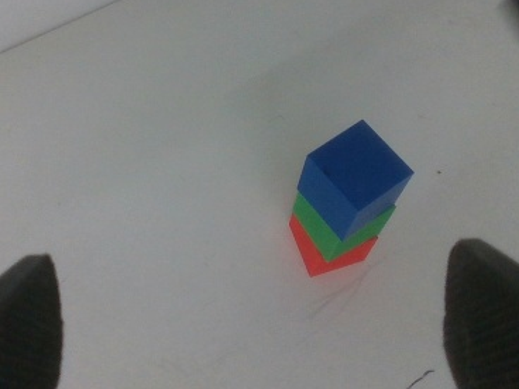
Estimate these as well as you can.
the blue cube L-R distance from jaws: right by 0.07 m
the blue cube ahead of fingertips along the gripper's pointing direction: 0.27 m
